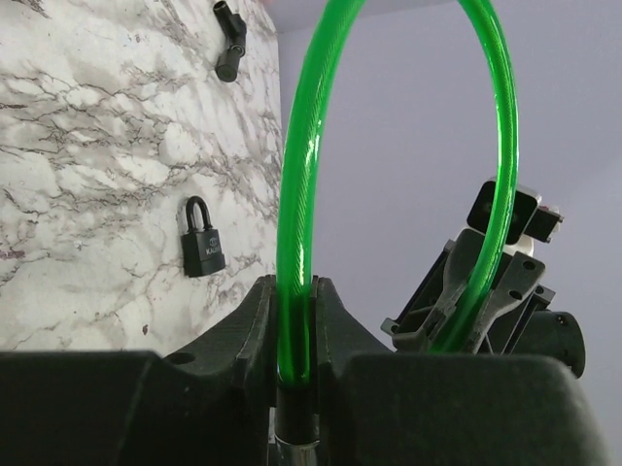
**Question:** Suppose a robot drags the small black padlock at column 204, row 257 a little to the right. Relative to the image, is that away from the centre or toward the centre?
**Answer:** Toward the centre

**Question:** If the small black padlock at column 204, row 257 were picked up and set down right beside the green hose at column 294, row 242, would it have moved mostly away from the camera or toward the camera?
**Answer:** Toward the camera

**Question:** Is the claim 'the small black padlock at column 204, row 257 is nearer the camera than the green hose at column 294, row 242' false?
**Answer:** Yes

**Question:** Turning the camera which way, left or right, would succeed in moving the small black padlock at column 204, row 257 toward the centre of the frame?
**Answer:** Left

